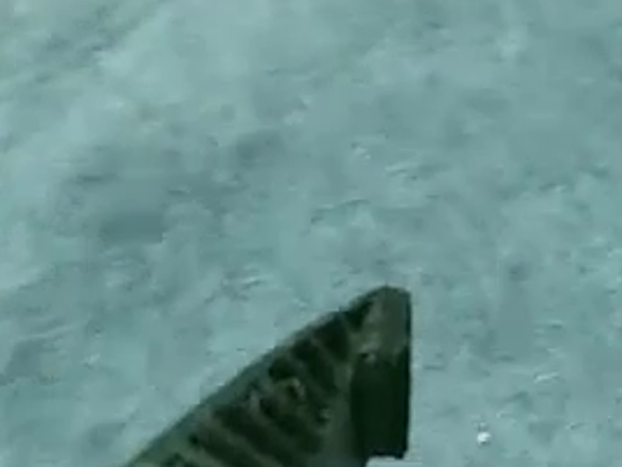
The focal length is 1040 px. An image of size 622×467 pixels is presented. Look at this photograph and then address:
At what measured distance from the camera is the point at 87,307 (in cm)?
25.6

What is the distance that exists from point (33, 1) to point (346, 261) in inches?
3.77

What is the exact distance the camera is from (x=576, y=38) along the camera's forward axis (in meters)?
0.241

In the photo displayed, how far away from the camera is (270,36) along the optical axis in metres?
0.249

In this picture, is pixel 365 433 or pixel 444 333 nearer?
pixel 365 433

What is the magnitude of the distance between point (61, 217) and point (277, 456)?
16.7 cm

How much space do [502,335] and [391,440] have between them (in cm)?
13.6

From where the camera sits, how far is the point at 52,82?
25.6 cm

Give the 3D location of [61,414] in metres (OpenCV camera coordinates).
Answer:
(-0.056, 0.041, 0.258)

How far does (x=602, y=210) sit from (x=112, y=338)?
0.118m

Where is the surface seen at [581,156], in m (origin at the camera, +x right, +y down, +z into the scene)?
(0.064, -0.018, 0.242)

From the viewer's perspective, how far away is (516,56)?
242 millimetres

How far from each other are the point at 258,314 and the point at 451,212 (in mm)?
51

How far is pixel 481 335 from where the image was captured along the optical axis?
24.6cm

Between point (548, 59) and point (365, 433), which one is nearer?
point (365, 433)

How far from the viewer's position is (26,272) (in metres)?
0.257

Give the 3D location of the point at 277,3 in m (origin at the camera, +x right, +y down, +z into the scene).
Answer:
(-0.008, -0.054, 0.249)

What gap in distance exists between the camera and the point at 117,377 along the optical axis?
0.256 metres

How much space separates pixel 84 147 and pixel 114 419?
63 mm

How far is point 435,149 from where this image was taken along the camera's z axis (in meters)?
0.245

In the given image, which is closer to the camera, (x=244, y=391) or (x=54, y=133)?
(x=244, y=391)
